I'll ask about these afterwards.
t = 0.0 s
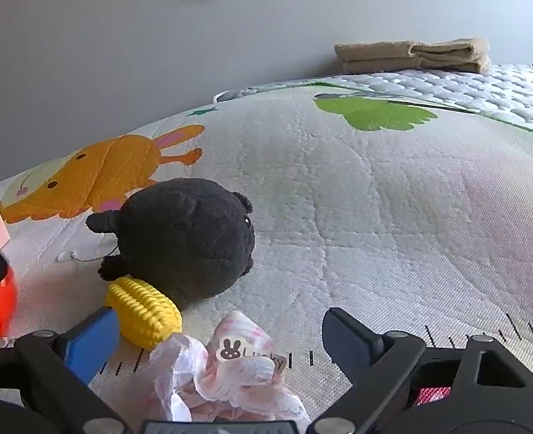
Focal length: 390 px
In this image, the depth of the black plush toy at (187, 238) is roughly 194 mm.
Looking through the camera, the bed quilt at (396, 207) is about 268 mm away.
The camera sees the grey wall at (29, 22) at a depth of 904 mm.
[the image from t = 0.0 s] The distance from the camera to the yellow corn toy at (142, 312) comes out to 180 mm.
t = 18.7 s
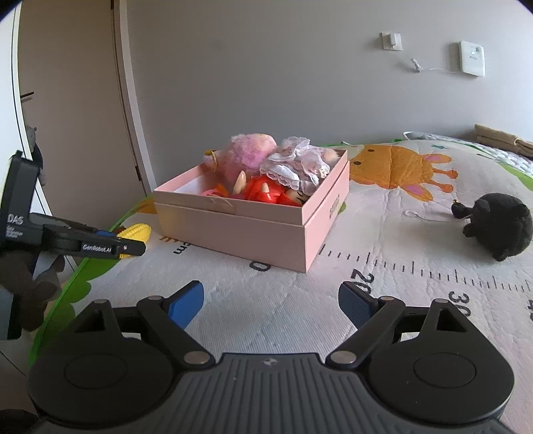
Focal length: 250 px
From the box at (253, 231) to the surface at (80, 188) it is 1344 mm.
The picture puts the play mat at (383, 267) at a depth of 224 mm.
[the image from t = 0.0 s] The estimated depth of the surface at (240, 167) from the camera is 366 mm.
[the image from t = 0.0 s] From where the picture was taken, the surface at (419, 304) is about 191 mm away.
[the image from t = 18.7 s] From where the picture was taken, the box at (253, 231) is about 234 mm away.
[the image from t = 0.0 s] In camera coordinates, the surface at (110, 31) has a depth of 965 mm.
